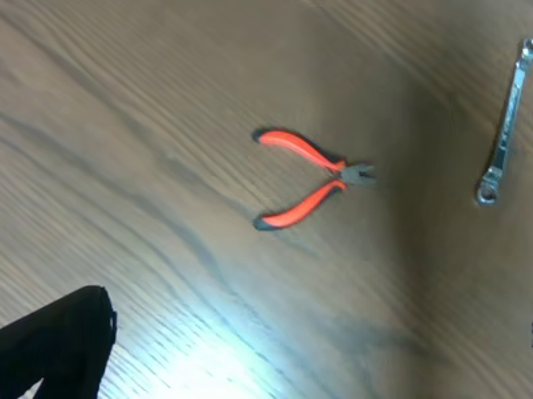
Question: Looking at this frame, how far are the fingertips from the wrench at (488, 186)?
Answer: 317 millimeters

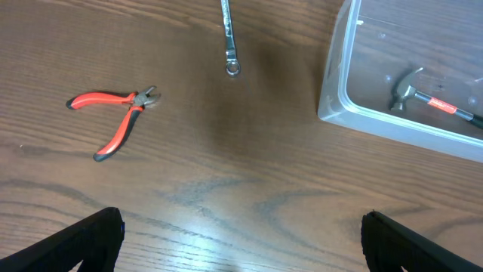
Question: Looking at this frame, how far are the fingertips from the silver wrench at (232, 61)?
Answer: 258 millimeters

